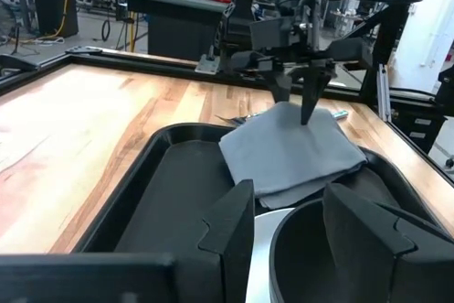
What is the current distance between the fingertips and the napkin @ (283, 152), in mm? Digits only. 274
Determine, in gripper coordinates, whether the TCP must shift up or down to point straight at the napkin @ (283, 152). down
